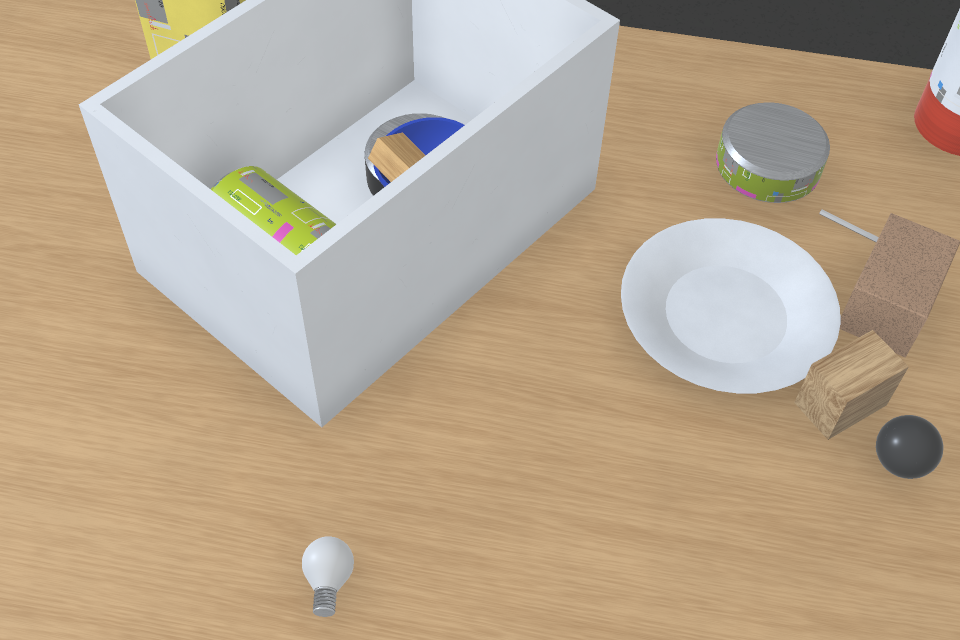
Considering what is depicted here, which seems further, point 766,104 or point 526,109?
point 766,104

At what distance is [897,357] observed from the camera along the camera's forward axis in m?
0.785

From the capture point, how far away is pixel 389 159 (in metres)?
0.847

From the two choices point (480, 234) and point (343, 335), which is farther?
point (480, 234)

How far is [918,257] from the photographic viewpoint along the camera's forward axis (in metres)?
0.835

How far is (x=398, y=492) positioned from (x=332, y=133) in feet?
1.076

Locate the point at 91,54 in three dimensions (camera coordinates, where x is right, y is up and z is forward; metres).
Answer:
(-0.337, 0.231, 1.015)

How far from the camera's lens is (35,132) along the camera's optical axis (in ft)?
3.143

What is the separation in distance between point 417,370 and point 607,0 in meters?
1.676

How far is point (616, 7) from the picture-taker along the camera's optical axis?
7.617 ft

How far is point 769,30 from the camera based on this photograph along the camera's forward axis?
229.0 cm

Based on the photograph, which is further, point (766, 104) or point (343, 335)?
point (766, 104)

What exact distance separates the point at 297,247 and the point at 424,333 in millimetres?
111

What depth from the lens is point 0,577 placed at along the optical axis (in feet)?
2.399

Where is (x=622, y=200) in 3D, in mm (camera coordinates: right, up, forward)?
(113, 95, 928)

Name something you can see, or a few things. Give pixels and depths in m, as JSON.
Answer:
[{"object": "block", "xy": [394, 155], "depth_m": 0.842}]

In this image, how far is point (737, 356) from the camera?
2.745 feet

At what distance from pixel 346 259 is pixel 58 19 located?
50.9 cm
